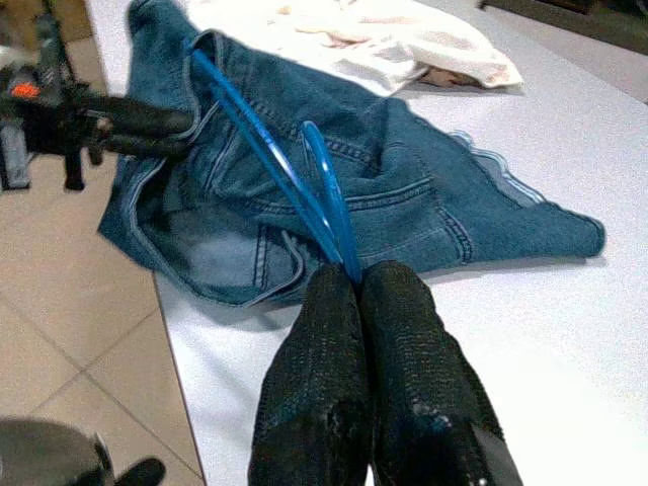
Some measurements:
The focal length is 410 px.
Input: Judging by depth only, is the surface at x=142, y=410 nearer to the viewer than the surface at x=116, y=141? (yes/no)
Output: no
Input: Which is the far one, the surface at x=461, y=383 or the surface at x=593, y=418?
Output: the surface at x=593, y=418
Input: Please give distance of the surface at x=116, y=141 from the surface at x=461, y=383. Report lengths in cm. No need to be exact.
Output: 26cm
